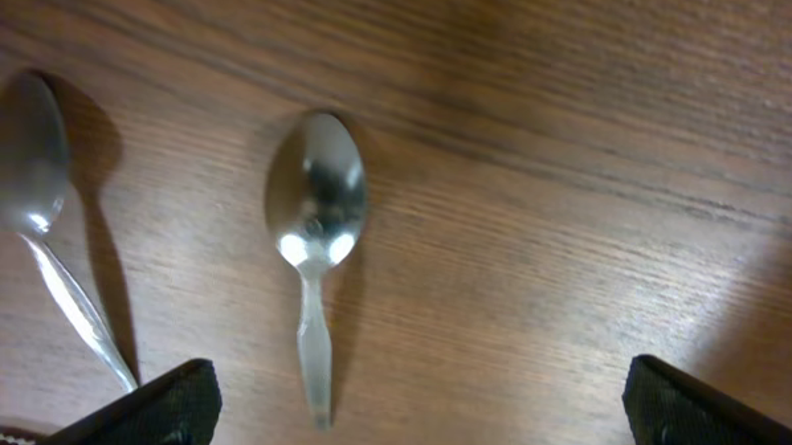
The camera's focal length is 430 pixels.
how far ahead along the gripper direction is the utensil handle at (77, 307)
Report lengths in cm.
4.7 cm
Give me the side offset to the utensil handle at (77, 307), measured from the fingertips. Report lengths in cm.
left: 11.7 cm
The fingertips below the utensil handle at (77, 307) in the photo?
yes
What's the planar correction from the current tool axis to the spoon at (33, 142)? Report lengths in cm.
left: 10.4 cm; up: 4.3 cm
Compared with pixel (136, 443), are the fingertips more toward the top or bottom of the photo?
top
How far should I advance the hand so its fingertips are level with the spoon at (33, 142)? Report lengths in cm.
4.1 cm
